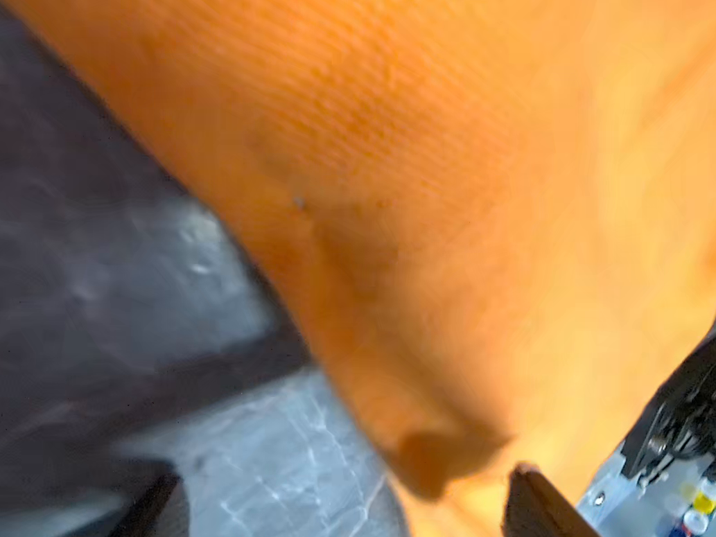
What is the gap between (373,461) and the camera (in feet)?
0.457

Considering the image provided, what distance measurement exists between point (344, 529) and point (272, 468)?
47 millimetres

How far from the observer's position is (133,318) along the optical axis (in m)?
0.075

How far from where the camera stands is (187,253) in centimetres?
7.6

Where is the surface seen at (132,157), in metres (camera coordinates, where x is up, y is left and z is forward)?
(0.015, 0.032, 0.064)

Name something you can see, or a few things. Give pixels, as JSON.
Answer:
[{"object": "orange pants", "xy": [443, 73]}]

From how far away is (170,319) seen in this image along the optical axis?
7.9 centimetres

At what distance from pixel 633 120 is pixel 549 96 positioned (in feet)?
0.101

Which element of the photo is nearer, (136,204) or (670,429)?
(136,204)

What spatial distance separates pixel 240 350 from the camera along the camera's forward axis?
91 mm

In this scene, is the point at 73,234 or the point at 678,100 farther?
the point at 678,100

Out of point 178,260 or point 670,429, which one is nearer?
point 178,260

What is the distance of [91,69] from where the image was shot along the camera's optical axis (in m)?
0.056

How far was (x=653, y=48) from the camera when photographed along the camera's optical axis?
0.276ft

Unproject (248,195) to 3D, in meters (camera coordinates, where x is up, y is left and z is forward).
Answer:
(0.011, 0.018, 0.073)

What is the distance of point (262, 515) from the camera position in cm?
11.9

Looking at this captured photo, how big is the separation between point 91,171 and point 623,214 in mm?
112

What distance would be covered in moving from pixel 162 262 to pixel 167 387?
24 millimetres
